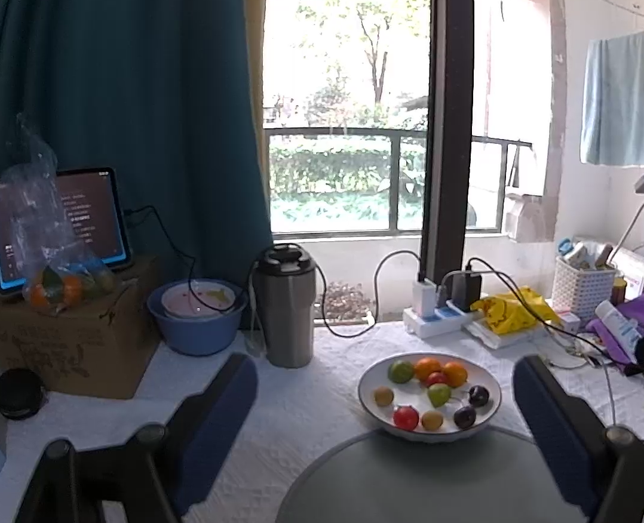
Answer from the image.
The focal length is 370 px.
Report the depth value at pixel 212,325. Approximately 513 mm
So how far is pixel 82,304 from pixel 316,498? Approximately 357 mm
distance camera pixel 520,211 Approximately 2077 mm
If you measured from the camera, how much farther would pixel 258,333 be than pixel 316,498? Approximately 322 mm
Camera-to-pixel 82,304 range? Approximately 393 mm
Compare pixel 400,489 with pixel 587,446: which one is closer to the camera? Pixel 587,446
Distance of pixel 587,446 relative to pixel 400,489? Approximately 302 mm
